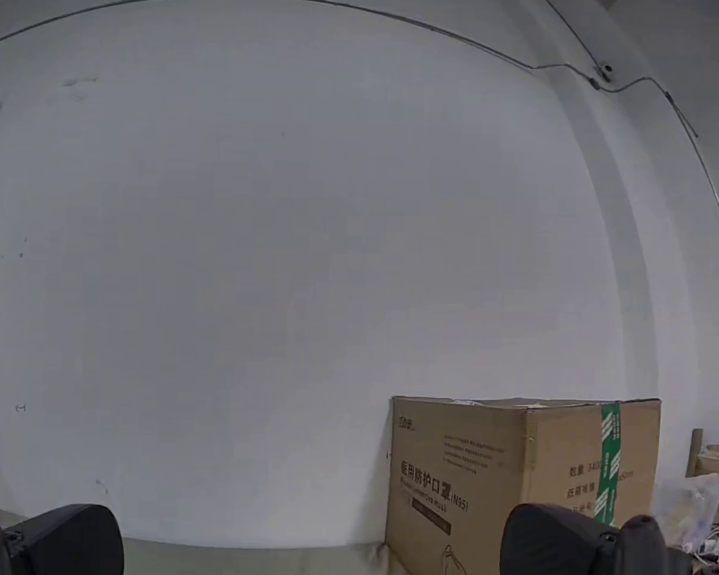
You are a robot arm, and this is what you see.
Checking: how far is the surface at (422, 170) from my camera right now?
In camera coordinates, the surface at (422, 170) has a depth of 1.35 meters.
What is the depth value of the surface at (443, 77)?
In camera coordinates, the surface at (443, 77) has a depth of 1.59 meters.
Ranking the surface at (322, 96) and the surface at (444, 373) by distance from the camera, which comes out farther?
Ranking the surface at (322, 96) and the surface at (444, 373) by depth, the farther comes out as the surface at (322, 96).
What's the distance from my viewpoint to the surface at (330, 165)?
Along the camera's viewing axis, the surface at (330, 165) is 1.23 meters out.
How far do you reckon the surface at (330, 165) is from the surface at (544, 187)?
A straight line from the surface at (330, 165) to the surface at (544, 187) would be 1.11 meters long.
